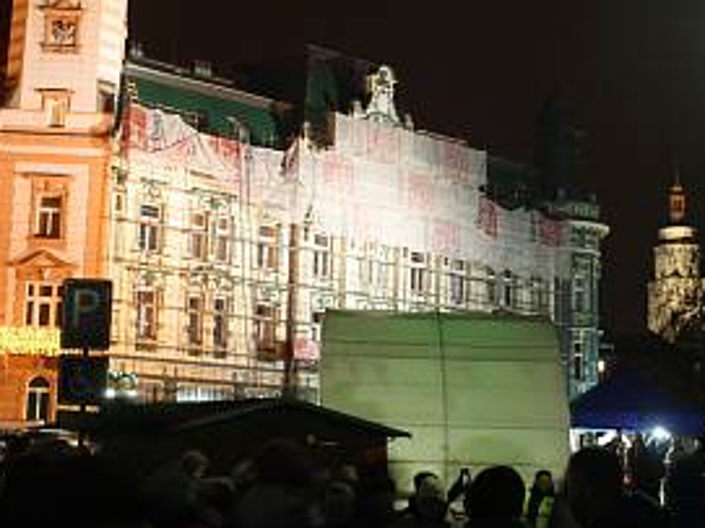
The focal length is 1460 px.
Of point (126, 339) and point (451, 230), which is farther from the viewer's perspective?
point (451, 230)

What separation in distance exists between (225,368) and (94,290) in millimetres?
41730

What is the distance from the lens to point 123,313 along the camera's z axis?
53.4 m

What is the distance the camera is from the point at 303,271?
60.8 metres

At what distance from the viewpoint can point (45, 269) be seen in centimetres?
5116

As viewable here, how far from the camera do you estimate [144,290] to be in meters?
54.3

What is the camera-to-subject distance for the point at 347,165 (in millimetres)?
63739

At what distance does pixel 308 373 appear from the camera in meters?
60.5

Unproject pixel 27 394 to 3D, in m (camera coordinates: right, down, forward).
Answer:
(-11.18, 4.47, 50.50)

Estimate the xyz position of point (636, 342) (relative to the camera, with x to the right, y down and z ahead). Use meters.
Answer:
(10.45, 2.87, 54.37)

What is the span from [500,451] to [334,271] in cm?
4027

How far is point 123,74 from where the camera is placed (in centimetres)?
5682

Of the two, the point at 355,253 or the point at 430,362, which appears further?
the point at 355,253

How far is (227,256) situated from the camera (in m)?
58.0

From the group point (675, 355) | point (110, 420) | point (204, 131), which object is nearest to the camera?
point (110, 420)

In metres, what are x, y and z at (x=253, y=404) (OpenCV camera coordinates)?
(-1.32, 1.87, 19.59)

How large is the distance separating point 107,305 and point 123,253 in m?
37.7

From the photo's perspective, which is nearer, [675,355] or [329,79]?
[675,355]

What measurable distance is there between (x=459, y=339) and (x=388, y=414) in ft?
5.47

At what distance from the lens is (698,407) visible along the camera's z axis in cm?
2887

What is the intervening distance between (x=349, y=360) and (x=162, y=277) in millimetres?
32584

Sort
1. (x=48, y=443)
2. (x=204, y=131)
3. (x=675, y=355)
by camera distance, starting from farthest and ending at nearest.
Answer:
(x=204, y=131) → (x=675, y=355) → (x=48, y=443)

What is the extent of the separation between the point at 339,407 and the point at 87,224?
3058 centimetres
